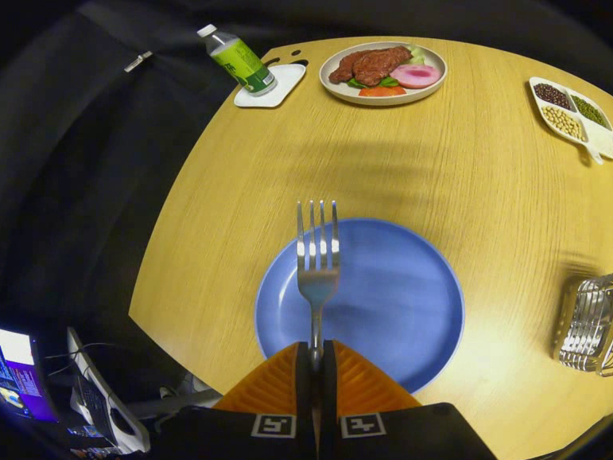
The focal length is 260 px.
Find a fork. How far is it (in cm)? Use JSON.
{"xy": [317, 275], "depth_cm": 16.4}
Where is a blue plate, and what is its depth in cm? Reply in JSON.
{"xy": [395, 307], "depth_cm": 25.1}
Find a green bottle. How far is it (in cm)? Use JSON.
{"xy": [265, 82], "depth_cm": 40.9}
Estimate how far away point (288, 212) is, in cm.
34.0
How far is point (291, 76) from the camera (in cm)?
42.8
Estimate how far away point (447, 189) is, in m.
0.267
